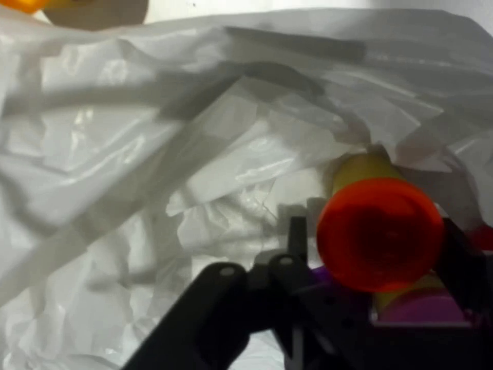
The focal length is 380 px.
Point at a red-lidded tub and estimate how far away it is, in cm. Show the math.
Location: (376, 223)
Edge pixels: (330, 272), (415, 186)
Span in pixels = √((415 − 330)² + (272 − 186)²) = 121 px
Actual span ≈ 4.8 cm
Depth = focal length × actual span ÷ span in pixels = 380 × 4.8 ÷ 121 = 15.1 cm
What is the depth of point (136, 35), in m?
0.11
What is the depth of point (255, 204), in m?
0.20
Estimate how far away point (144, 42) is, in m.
0.11
